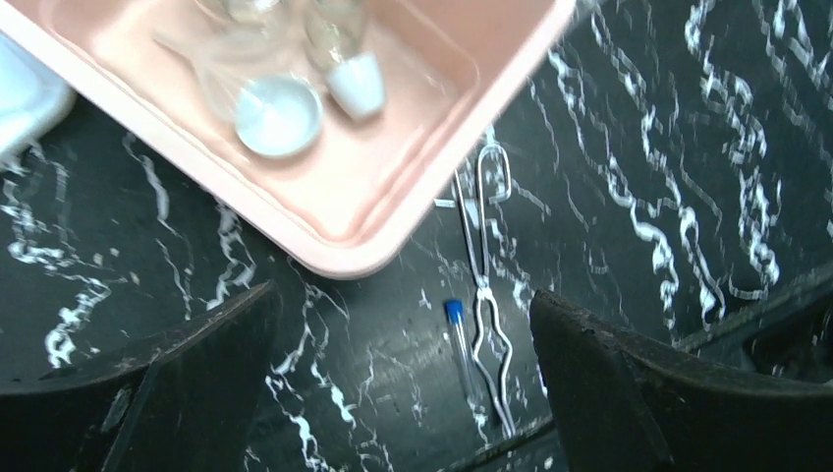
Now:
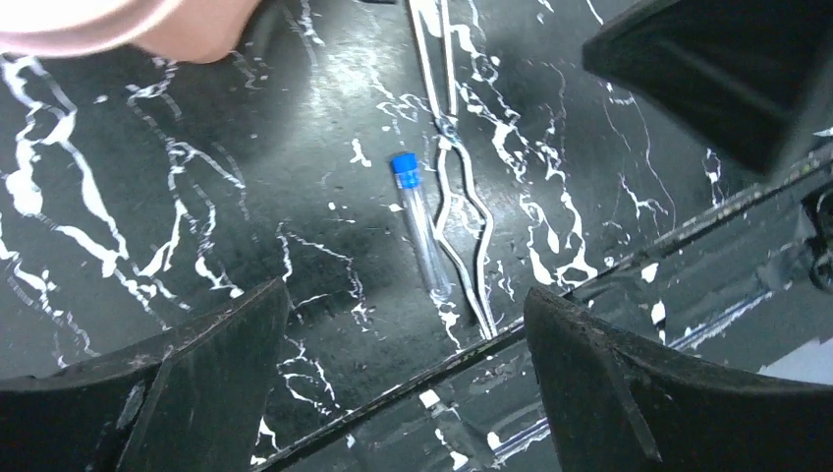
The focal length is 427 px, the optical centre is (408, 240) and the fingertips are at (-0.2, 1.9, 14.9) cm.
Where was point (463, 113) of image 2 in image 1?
[493, 275]
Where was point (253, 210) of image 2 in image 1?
[353, 334]
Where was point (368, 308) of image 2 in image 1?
[423, 406]
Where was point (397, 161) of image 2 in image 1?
[449, 305]
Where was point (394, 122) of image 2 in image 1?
[448, 279]
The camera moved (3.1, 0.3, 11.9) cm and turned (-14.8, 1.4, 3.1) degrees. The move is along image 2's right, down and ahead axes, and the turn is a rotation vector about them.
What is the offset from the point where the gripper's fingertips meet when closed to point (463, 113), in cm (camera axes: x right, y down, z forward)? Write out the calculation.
Match in image 1: (493, 275)
Lens distortion: small
Corrected for the turn = (493, 275) rotated by (14.8, -1.4, -3.1) degrees = (482, 160)
Disparity in y = 160 - 113 = 47 px
Pixels from centre = 160 - 240 = -80 px
Depth = (focal length * move down - pixels from centre * move ahead) / disparity = (427 * 0.3 - (-80) * 11.9) / 47 = (128.1 - (-952)) / 47 = 1080.1 / 47 = 23.0 cm
Right of the camera = (x - centre x) * depth / focal length = (463 - 408) * 23.0 / 427 = 3.0 cm
Down from the camera = (y - centre y) * depth / focal length = (113 - 240) * 23.0 / 427 = -6.8 cm
From the fingertips = (right, down, depth) - fingertips = (3.0, -6.8, 23.0) - (-0.2, 1.9, 14.9) = (3.2, -8.7, 8.1) cm
Is that point where the fingertips would close? no
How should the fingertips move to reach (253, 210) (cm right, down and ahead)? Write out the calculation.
Match in image 1: (353, 334)
Lens distortion: small
Corrected for the turn = (353, 334) rotated by (14.8, -1.4, -3.1) degrees = (346, 225)
Disparity in x = 346 - 253 = 93 px
Pixels from centre = 346 - 408 = -62 px
Depth = (focal length * move right - pixels from centre * move ahead) / disparity = (427 * 3.1 - (-62) * 11.9) / 93 = (1323.7 - (-737.8)) / 93 = 2061.5 / 93 = 22.2 cm
Right of the camera = (x - centre x) * depth / focal length = (253 - 408) * 22.2 / 427 = -8.1 cm
Down from the camera = (y - centre y) * depth / focal length = (210 - 240) * 22.2 / 427 = -1.6 cm
From the fingertips = (right, down, depth) - fingertips = (-8.1, -1.6, 22.2) - (-0.2, 1.9, 14.9) = (-7.9, -3.5, 7.3) cm
Is that point where the fingertips would close? no
